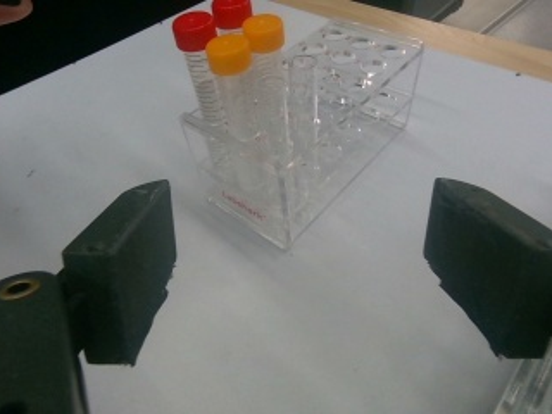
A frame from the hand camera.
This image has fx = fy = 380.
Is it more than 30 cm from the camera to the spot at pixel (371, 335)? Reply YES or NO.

NO

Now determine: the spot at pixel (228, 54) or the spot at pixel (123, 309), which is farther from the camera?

The spot at pixel (228, 54)

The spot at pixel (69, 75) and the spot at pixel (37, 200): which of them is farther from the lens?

The spot at pixel (69, 75)

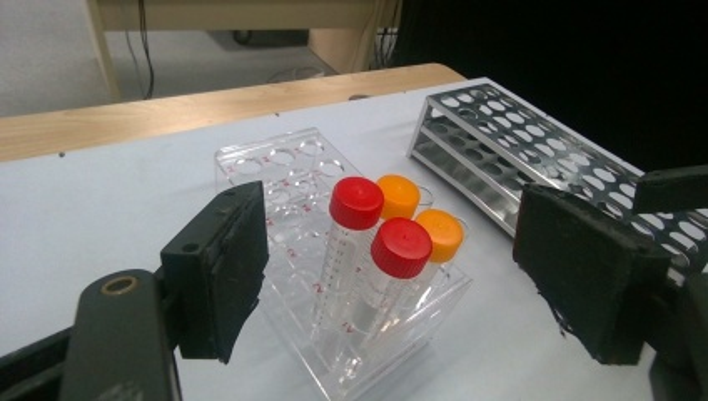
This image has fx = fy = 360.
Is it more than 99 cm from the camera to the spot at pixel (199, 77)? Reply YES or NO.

YES

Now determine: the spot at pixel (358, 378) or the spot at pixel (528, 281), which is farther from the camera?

The spot at pixel (528, 281)

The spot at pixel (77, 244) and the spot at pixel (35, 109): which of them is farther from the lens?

The spot at pixel (35, 109)

